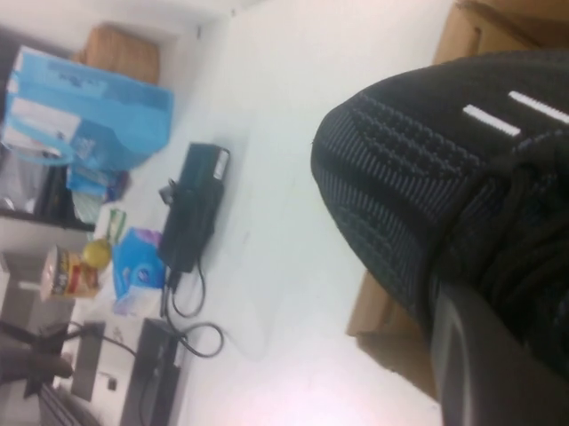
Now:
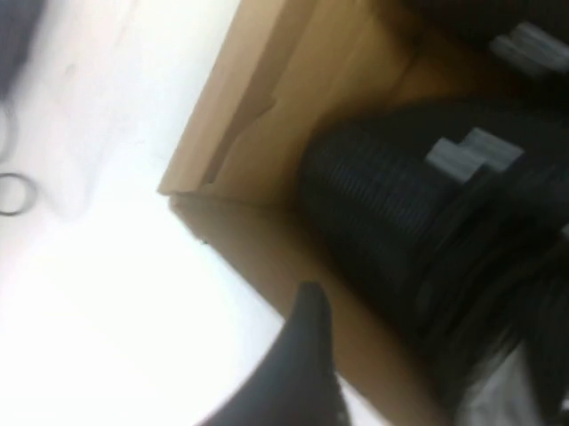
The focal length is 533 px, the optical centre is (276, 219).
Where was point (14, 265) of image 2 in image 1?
[209, 403]
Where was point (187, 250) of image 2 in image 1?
[352, 377]
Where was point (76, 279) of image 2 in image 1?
[260, 411]
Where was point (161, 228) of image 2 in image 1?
[328, 359]
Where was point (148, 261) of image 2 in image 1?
[320, 390]
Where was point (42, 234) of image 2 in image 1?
[230, 374]
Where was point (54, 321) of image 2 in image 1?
out of view
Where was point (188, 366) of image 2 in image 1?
out of view
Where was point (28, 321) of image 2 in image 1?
out of view
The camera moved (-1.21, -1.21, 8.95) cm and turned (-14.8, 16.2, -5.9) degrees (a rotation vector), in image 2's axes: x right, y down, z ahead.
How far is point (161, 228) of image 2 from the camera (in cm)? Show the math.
Match in image 1: (328, 359)
Lens distortion: small
With the camera's turn undone = (328, 359) rotated by (14.8, -16.2, 5.9) degrees = (169, 215)
Parallax in y = 215 - 228 = -13 px
Pixels from centre = 215 - 219 = -4 px
Depth = (focal length × move down - pixels from centre × move ahead) / parallax = (533 × (-1.21) - (-4) × 8.95) / (-13) = (-644.93 - (-35.8)) / (-13) = -609.13 / (-13) = 46.9 cm
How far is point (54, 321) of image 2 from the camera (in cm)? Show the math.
Match in image 1: out of view, so can't triangulate
Estimated depth ≈ 55.0 cm
